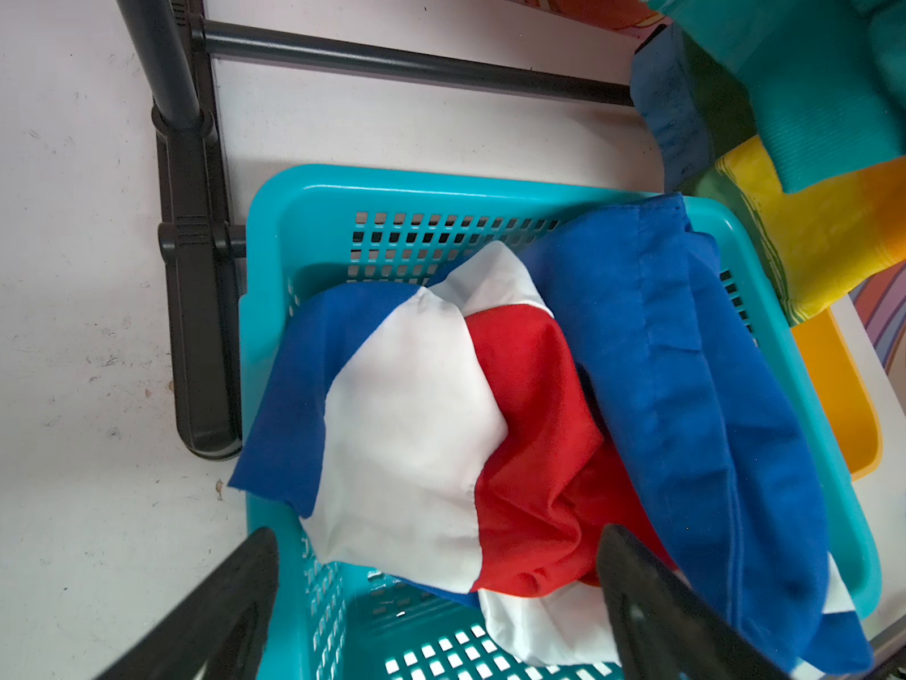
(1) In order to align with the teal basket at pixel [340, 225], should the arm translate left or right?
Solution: left
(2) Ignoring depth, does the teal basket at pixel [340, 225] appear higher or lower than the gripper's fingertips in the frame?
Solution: higher
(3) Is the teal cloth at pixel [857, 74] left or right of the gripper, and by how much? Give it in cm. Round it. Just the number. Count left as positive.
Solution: -18
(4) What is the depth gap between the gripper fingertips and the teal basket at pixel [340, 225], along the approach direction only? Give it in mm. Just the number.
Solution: 144
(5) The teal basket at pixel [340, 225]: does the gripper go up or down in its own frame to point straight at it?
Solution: up
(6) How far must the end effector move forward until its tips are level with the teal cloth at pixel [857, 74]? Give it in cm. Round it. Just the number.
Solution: 13
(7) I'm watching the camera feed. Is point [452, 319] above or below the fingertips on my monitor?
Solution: above
